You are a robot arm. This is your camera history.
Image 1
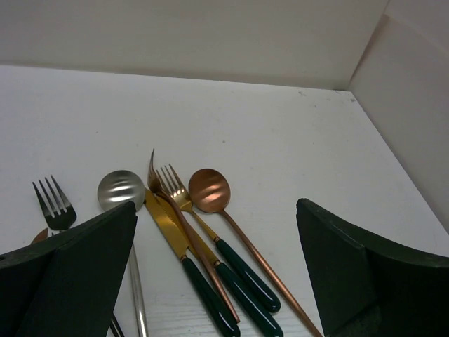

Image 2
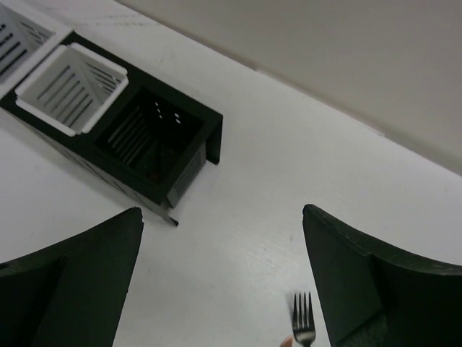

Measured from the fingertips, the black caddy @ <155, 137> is 24.3 centimeters away.
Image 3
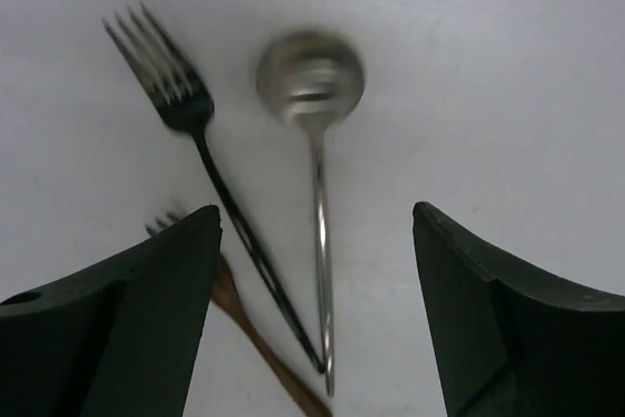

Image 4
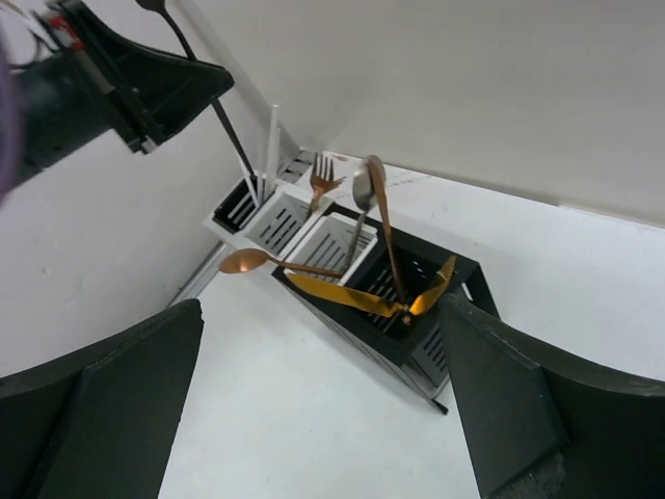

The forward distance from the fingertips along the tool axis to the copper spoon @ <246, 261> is 17.6 centimeters.
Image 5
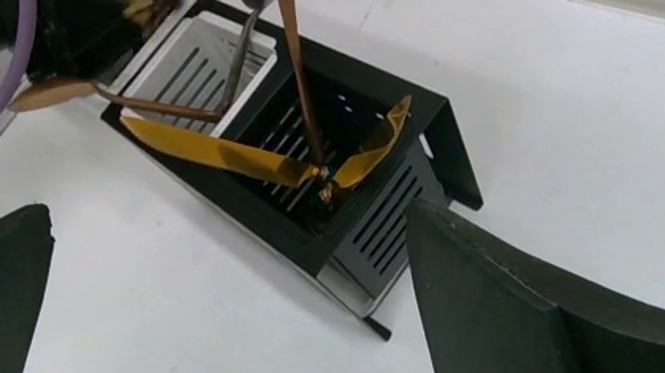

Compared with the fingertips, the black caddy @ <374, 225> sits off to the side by 6.8 centimeters to the right.
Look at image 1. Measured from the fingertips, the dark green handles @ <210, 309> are 13.4 centimeters away.
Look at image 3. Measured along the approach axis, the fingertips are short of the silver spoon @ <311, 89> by 6.7 centimeters.
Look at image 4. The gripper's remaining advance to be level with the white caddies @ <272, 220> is 28.3 centimeters.
